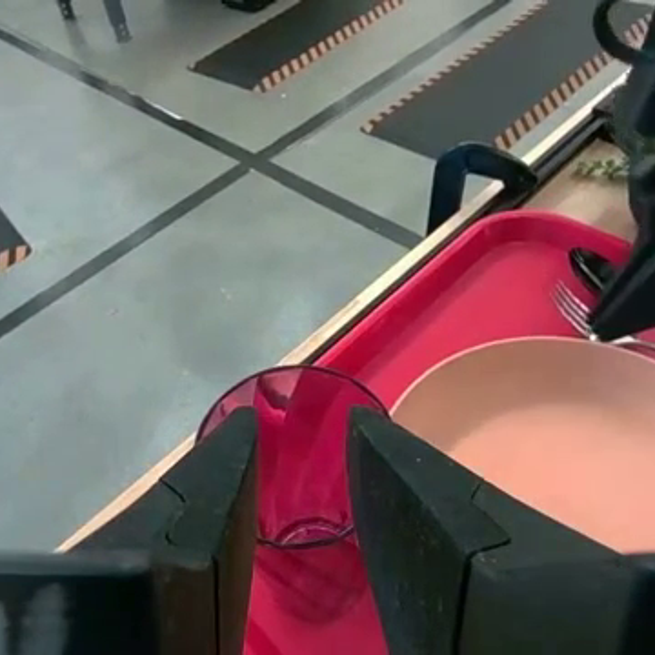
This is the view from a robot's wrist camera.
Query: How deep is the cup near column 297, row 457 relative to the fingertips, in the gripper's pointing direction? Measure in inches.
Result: Approx. 6.8 inches.
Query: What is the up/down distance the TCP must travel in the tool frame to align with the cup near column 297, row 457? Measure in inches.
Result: It's 4.4 inches down.
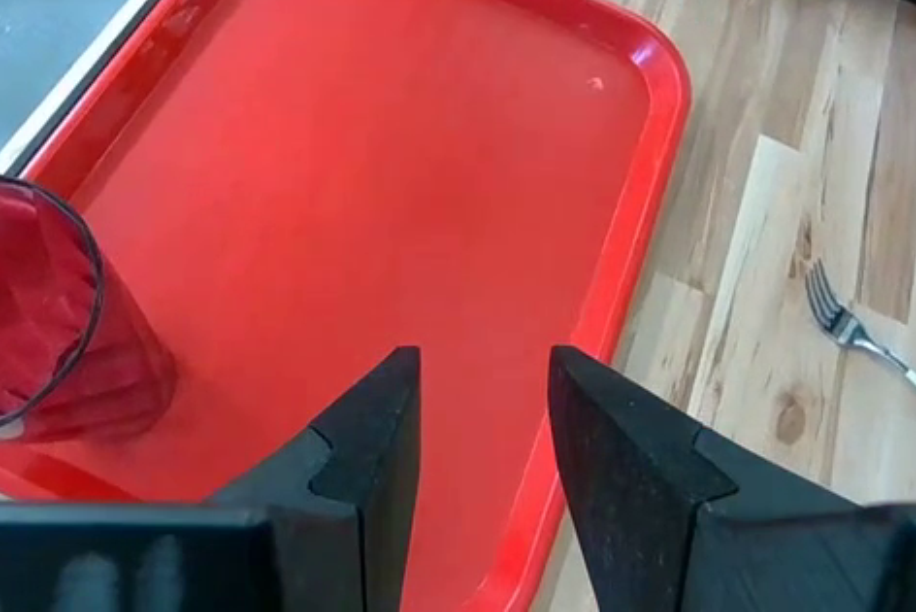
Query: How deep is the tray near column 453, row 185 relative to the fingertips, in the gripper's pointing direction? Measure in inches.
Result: Approx. 12.6 inches.
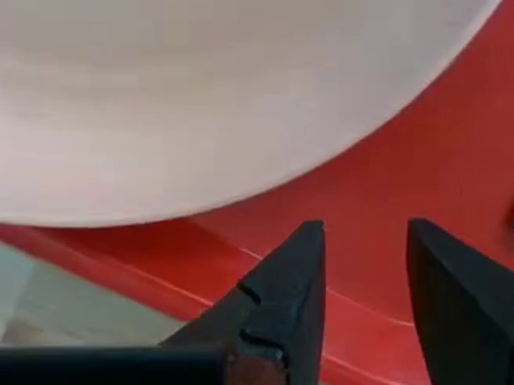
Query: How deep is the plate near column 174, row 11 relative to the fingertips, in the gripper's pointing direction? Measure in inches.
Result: Approx. 2.5 inches.
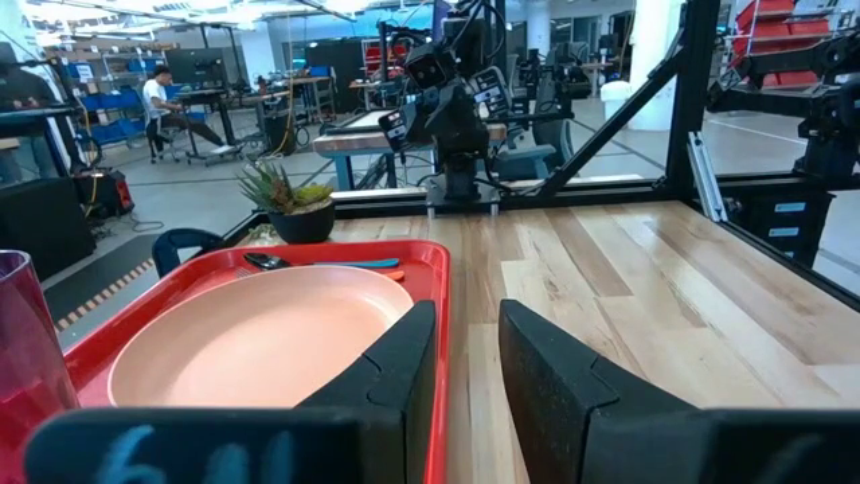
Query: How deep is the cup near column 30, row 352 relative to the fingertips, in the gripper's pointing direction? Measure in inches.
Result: Approx. 3.8 inches.
